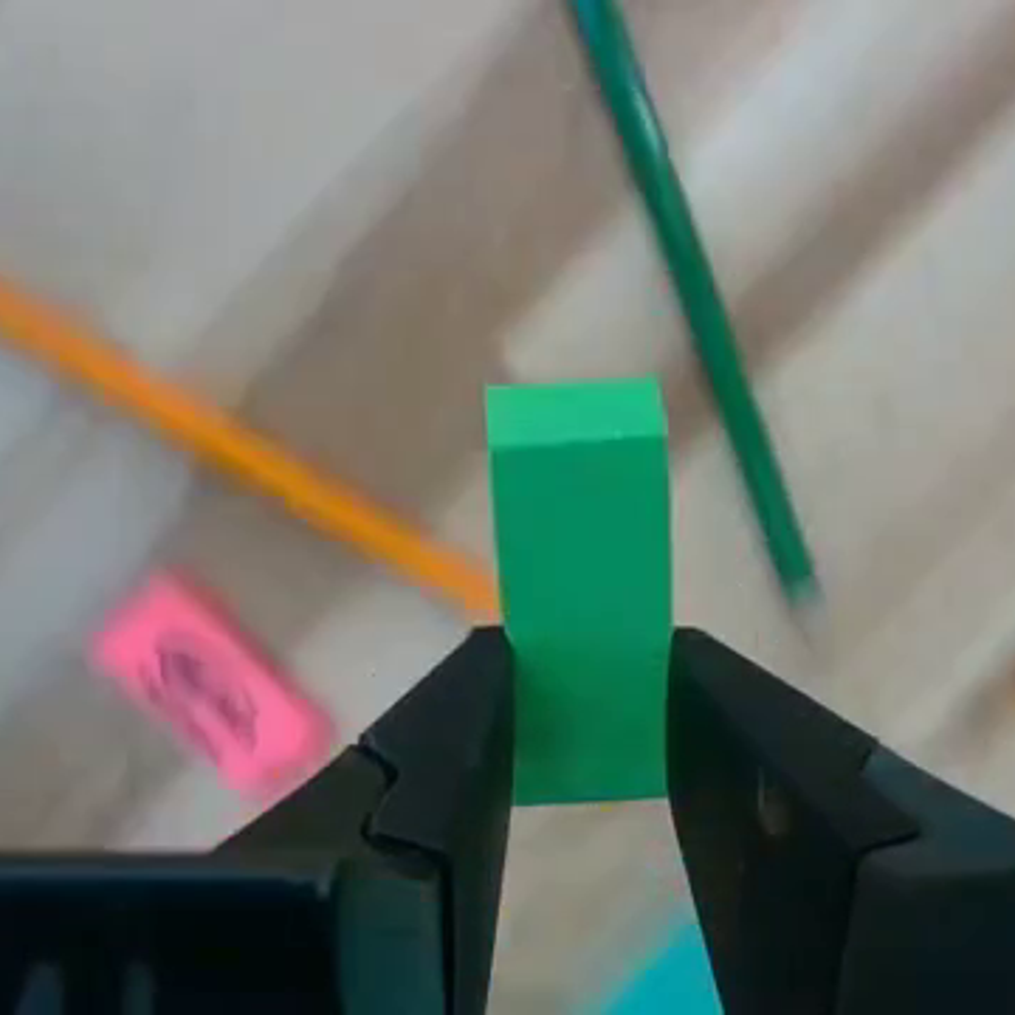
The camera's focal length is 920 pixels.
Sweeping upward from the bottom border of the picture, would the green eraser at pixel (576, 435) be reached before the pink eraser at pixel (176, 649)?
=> No
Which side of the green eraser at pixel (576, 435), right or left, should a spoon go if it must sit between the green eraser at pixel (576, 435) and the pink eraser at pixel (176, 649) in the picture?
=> Left
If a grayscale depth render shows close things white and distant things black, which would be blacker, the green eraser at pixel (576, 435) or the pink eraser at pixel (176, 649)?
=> The pink eraser
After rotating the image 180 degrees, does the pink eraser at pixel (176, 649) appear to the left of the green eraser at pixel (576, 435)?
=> No
